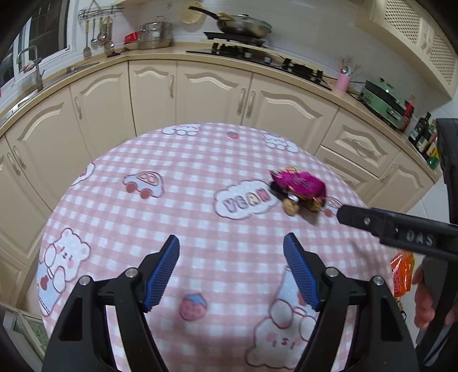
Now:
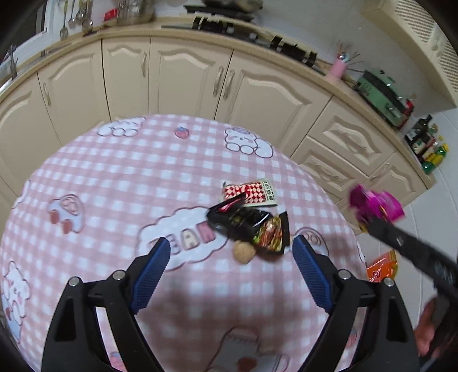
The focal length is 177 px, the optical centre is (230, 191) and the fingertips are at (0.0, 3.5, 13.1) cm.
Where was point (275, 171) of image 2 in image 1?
[303, 161]
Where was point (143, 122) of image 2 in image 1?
[200, 126]
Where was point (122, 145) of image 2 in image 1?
[188, 140]
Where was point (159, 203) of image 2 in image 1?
[227, 177]
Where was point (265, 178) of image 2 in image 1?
[297, 165]
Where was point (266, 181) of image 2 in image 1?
[298, 167]
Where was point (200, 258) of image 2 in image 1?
[261, 211]
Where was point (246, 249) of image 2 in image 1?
[292, 207]
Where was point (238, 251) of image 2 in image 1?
[287, 208]
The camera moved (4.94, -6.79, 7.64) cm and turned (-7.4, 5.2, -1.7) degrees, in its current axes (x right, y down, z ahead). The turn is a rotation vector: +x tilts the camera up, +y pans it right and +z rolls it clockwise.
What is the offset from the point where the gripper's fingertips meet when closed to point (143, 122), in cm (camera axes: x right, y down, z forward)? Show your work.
Same point in image 1: (200, 126)
Lens distortion: too large to triangulate
Depth by eye ≈ 23.7 cm
Right of the camera ≈ -13.6 cm
Down from the camera ≈ -10.9 cm
Offset = (right, down, depth) − fingertips = (-13.6, -10.9, 23.7) − (0.0, 3.5, 13.1) = (-13.6, -14.4, 10.6) cm
Would the fingertips close on that exact spot? no
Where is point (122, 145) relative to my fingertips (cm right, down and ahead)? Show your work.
Same point in image 1: (188, 140)
Lens distortion: too large to triangulate
Depth by eye ≈ 20.5 cm
Right of the camera ≈ -14.9 cm
Down from the camera ≈ -6.4 cm
Offset = (right, down, depth) − fingertips = (-14.9, -6.4, 20.5) − (0.0, 3.5, 13.1) = (-14.9, -9.9, 7.4) cm
Would the fingertips close on that exact spot? no
